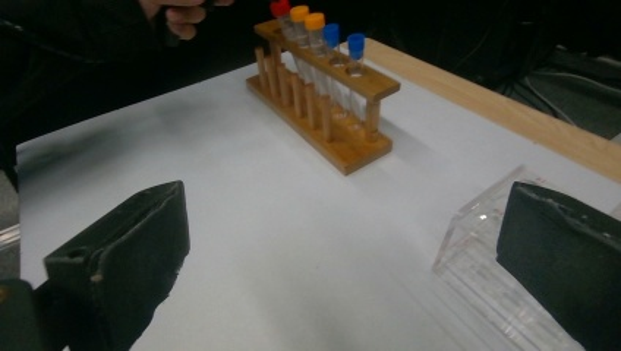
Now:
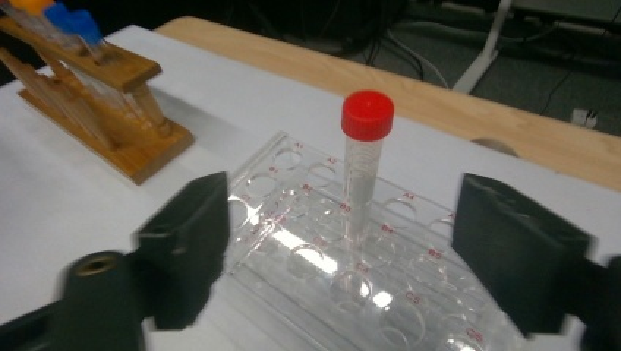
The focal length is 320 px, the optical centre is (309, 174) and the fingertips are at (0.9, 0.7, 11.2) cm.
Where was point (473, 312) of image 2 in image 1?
out of view
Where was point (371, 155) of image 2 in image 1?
out of view
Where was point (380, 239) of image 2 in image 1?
out of view
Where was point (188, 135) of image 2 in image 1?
[390, 144]
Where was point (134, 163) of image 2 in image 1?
[346, 156]
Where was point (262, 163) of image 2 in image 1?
[503, 189]
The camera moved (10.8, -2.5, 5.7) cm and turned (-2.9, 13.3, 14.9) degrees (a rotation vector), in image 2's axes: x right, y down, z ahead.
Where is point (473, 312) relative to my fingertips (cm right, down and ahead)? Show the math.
In image 1: out of view, so can't triangulate
Depth by eye ≈ 12.6 cm
Right of the camera = (x − centre x) × depth / focal length = (473 − 309) × 12.6 / 320 = 6.5 cm
Down from the camera = (y − centre y) × depth / focal length = (312 − 174) × 12.6 / 320 = 5.4 cm
Offset = (right, down, depth) − fingertips = (6.5, 5.4, 12.6) − (0.9, 0.7, 11.2) = (5.6, 4.7, 1.4) cm
Between the fingers? no
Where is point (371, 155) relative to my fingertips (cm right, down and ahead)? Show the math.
In image 1: out of view, so can't triangulate
Depth by eye ≈ 13.9 cm
Right of the camera = (x − centre x) × depth / focal length = (371 − 309) × 13.9 / 320 = 2.7 cm
Down from the camera = (y − centre y) × depth / focal length = (155 − 174) × 13.9 / 320 = -0.8 cm
Offset = (right, down, depth) − fingertips = (2.7, -0.8, 13.9) − (0.9, 0.7, 11.2) = (1.8, -1.5, 2.7) cm
Between the fingers? no
